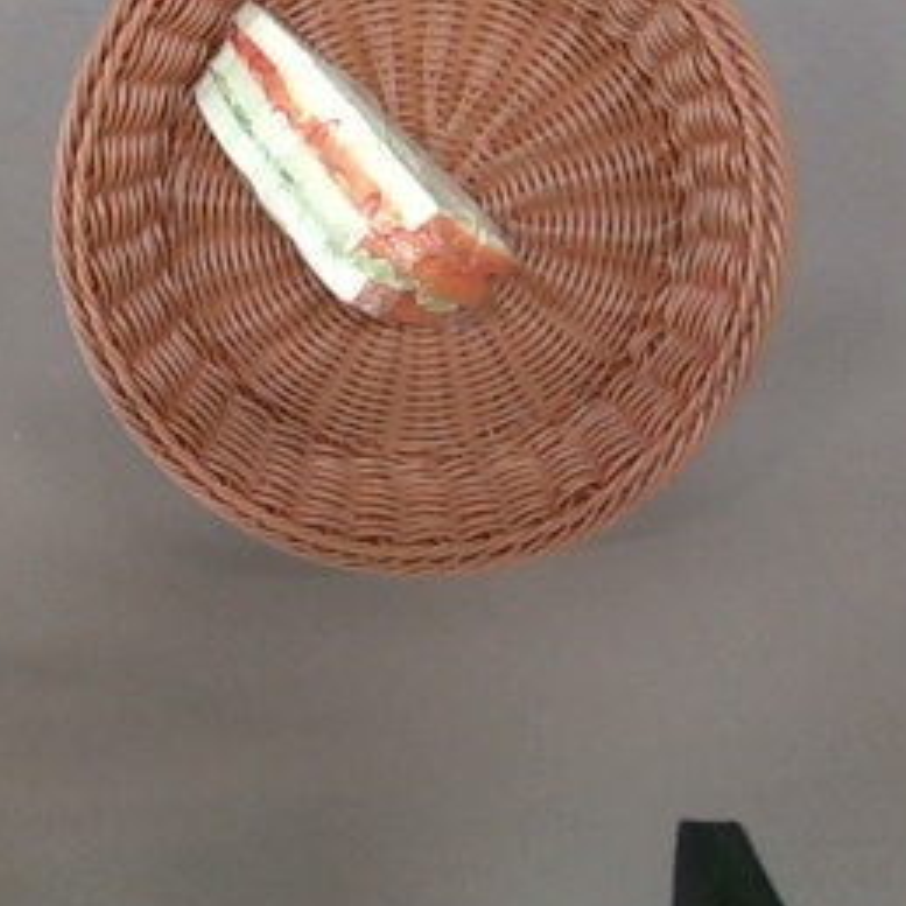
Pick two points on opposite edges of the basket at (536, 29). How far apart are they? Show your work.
Actual size: about 28.8 cm
Edges: (57, 204), (785, 204)
Size in the image = 785 - 57 = 728 px
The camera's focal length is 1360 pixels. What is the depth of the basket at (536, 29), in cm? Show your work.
Depth = focal length * actual size / size in the image = 1360 * 28.8 / 728 = 53.8 cm
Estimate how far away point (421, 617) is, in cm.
63.7
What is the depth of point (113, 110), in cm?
53.9
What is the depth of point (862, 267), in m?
0.590
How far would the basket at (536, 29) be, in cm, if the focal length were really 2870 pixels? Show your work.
Depth = focal length * actual size / size in the image = 2870 * 28.8 / 728 = 113.5 cm
